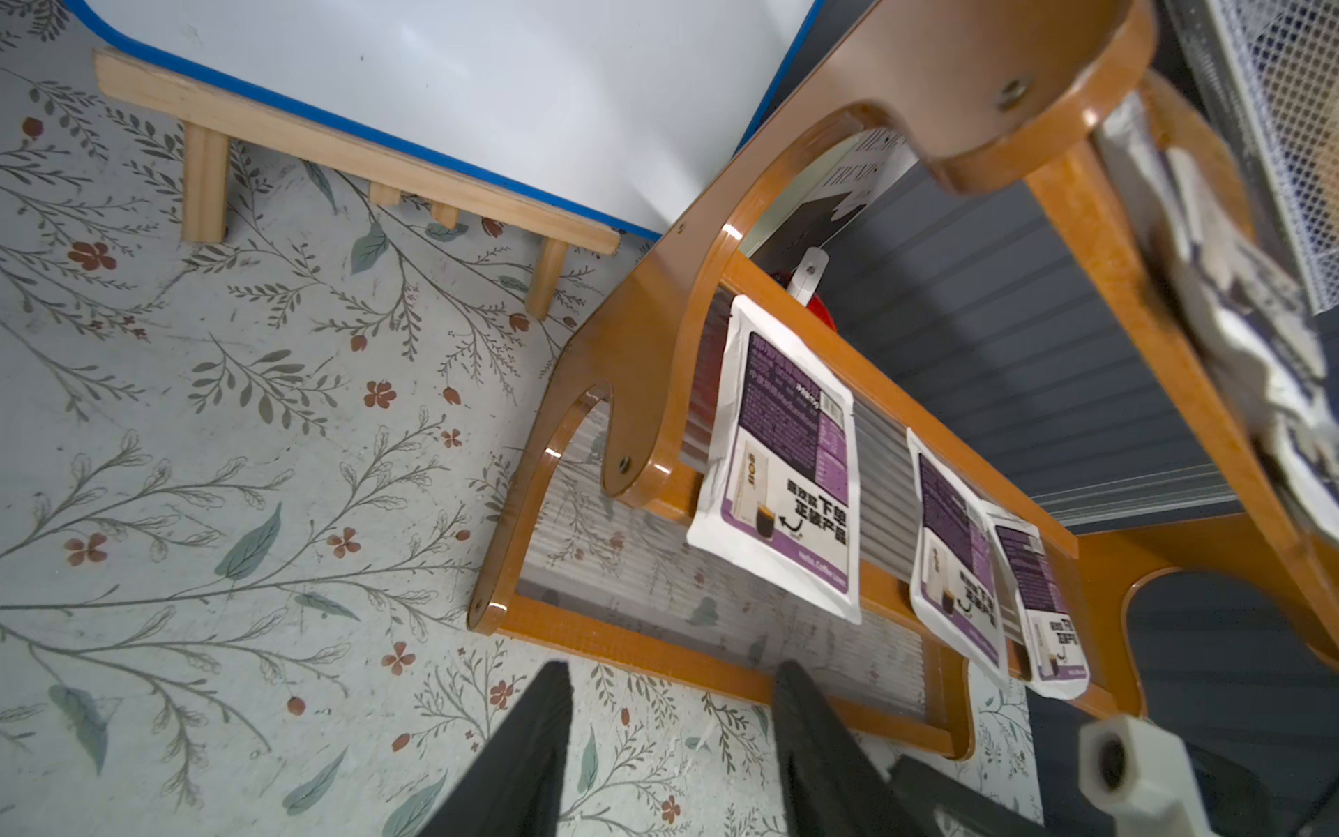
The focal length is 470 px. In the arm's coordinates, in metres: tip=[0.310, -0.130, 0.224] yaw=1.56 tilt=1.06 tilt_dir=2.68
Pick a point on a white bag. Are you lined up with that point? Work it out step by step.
White bag: at (778, 501)
Spot straight below the gripper: (422, 664)
Error right in the image ≈ 0.090 m
Error up in the image ≈ 0.060 m
Image right, in the arm's axes = (cos(yaw), sin(yaw)) = (cos(1.56), sin(1.56)) = (0.011, 1.000)
Image up, in the arm's axes = (-sin(yaw), cos(yaw)) = (-1.000, 0.011)
Move = error right · image right + error up · image up = 0.090 · (0.011, 1.000) + 0.060 · (-1.000, 0.011) = (-0.059, 0.091) m
New position = tip + move = (0.310, -0.130) + (-0.059, 0.091) = (0.251, -0.039) m
Distance to move = √((-0.059)² + 0.091²) = 0.108 m
Lined up (within 0.02 m)? 0.108 ≥ 0.02, so no
